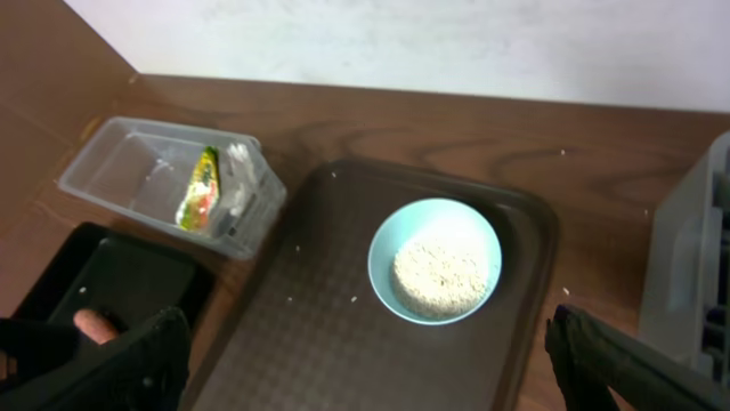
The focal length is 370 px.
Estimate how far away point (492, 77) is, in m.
0.442
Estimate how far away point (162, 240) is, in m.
0.534
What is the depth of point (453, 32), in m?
0.410
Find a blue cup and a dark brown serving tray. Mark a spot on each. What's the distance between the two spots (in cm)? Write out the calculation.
Blue cup: at (441, 217), depth ≈ 36.7 cm
Dark brown serving tray: at (317, 352), depth ≈ 37.7 cm
Difference in the image plane ≈ 18.6 cm
Depth difference = 37.7 − 36.7 = 1.0 cm
Straight-line distance = √(difference in the image plane² + depth difference²) = √(18.6² + 1.0²) = 18.6 cm
